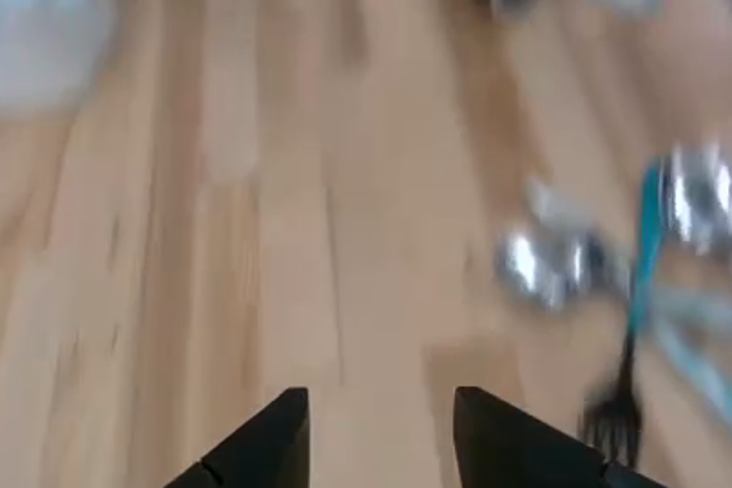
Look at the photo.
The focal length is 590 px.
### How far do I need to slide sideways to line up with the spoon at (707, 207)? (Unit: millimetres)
Something like 184 millimetres right.

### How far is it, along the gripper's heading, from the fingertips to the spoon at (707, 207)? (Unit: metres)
Something like 0.204 metres.

